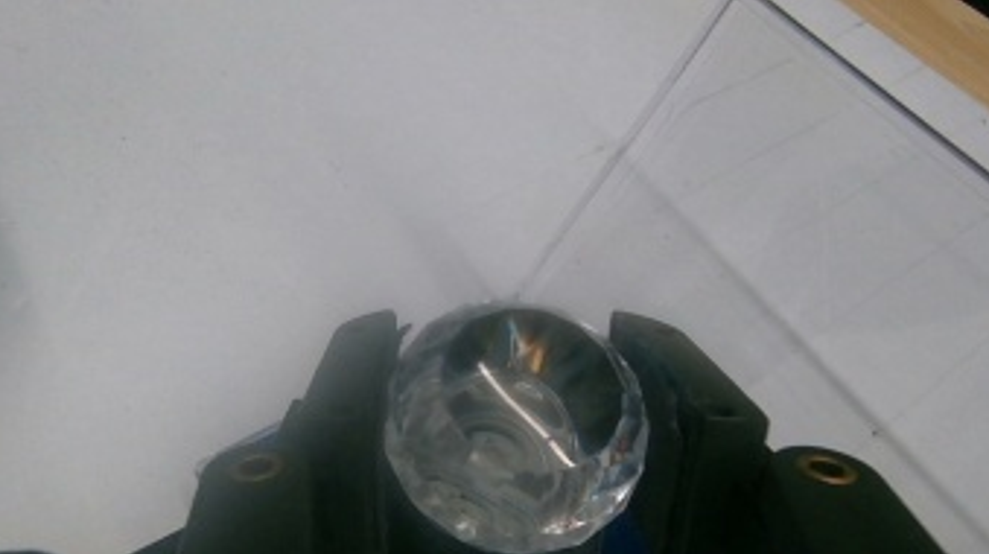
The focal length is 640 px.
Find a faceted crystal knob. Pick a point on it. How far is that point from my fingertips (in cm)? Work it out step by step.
Where the fingertips would meet: pixel (501, 383), depth ≈ 11.2 cm
Faceted crystal knob: pixel (514, 438), depth ≈ 8.8 cm
Ahead = object depth − fingertip depth = 8.8 − 11.2 = -2.4 cm
Right of the fingertips ≈ 0.0 cm
Down from the fingertips ≈ 0.6 cm
Distance = √(ahead² + right² + down²) = √((-2.4)² + 0.0² + 0.6²) = 2.5 cm
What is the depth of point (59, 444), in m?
0.15
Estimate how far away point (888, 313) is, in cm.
19.4
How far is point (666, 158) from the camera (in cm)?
21.6
